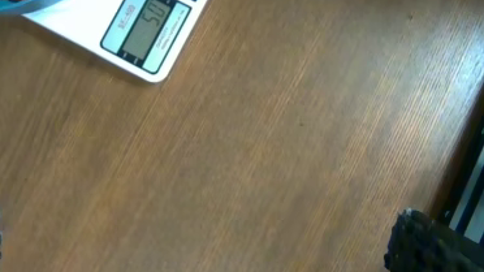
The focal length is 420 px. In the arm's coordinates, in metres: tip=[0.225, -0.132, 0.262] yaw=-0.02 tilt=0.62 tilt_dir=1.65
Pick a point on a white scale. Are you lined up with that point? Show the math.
White scale: at (129, 14)
Going straight down, the gripper lands at: (221, 169)
Offset right in the image ≈ -0.080 m
Offset up in the image ≈ 0.130 m
Image right, in the arm's axes = (cos(yaw), sin(yaw)) = (cos(-0.02), sin(-0.02)) = (1.000, -0.020)
Image up, in the arm's axes = (-sin(yaw), cos(yaw)) = (0.020, 1.000)
Move = offset right × image right + offset up × image up = -0.080 × (1.000, -0.020) + 0.130 × (0.020, 1.000) = (-0.077, 0.132) m
Target = tip + move = (0.225, -0.132) + (-0.077, 0.132) = (0.148, 0.000) m
Distance to move = √((-0.077)² + 0.132²) = 0.153 m
Lined up (within 0.02 m)? 0.153 ≥ 0.02, so no
